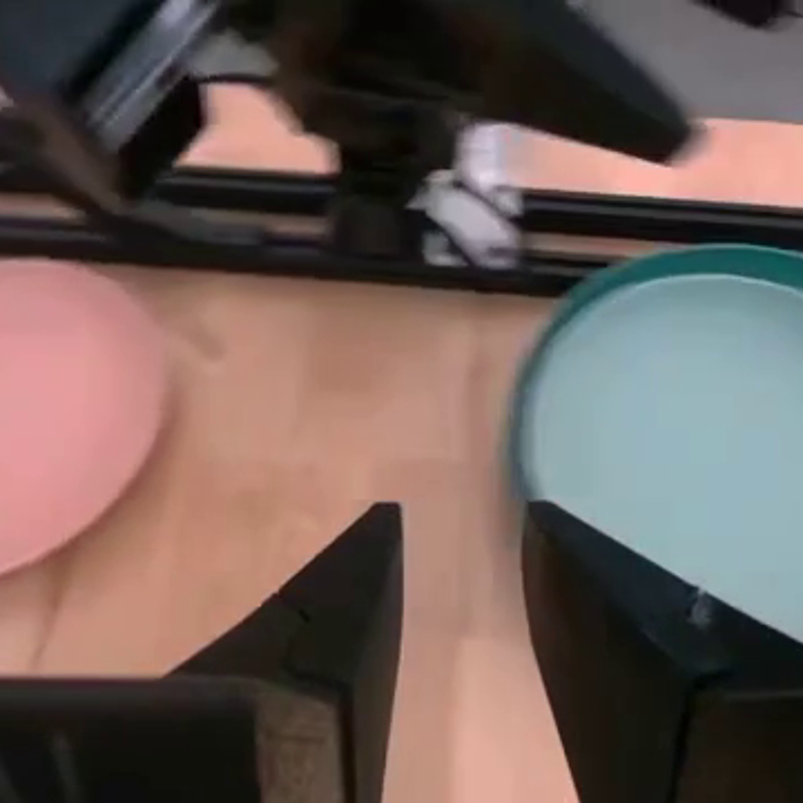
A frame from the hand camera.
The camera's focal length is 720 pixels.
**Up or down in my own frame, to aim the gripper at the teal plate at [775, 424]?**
down

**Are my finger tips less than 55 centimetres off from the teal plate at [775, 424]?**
yes

